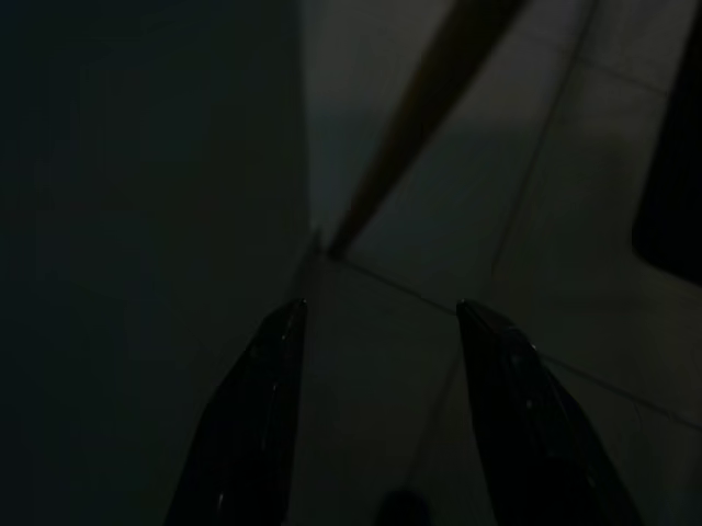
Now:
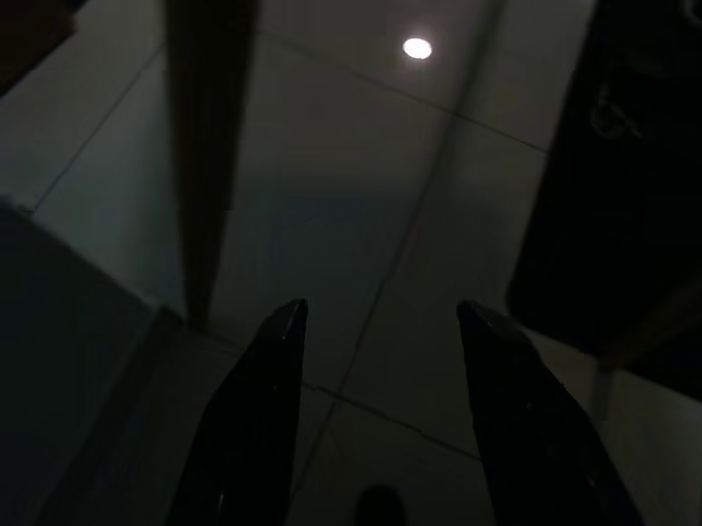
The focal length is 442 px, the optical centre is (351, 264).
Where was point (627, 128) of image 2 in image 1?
out of view
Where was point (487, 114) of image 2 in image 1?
[606, 56]
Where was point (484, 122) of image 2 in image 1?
[603, 64]
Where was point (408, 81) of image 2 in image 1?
[526, 24]
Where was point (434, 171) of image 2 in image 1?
[556, 111]
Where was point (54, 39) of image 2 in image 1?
out of view
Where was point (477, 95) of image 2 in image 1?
[596, 38]
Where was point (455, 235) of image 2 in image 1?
[579, 171]
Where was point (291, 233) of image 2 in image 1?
[421, 166]
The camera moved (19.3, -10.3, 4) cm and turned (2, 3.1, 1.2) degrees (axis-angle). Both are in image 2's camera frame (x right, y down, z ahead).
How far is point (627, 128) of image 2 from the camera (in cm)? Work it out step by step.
Match in image 1: out of view, so can't triangulate
Depth ≈ 93.9 cm
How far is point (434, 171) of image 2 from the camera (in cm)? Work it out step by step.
Match in image 1: (556, 111)
Lens distortion: small
With the camera's turn undone = (556, 111) rotated by (-2, -3.1, -1.2) degrees = (523, 127)
Parallax in x = 523 - 434 = 89 px
Pixels from centre = 523 - 351 = 172 px
Depth = (focal length · move right - pixels from centre · move ahead) / parallax = (442 · 19.3 - 172 · 4) / 89 = (8530.6 - 688) / 89 = 7842.6 / 89 = 88.1 cm
